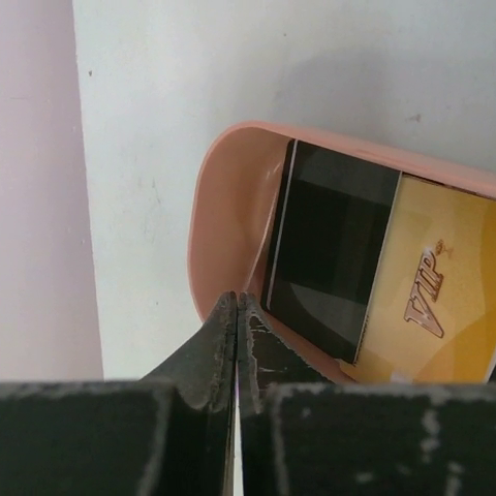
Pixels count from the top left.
Told to pick the object farther right in the photo, which should the robot choose: the black card near 324,258 or the credit cards near 423,279?
A. the credit cards
B. the black card
Answer:
A
Would a hand coming straight in from the left edge of the frame pass the credit cards near 423,279's horizontal position before reaching the black card near 324,258's?
A. no
B. yes
Answer:
A
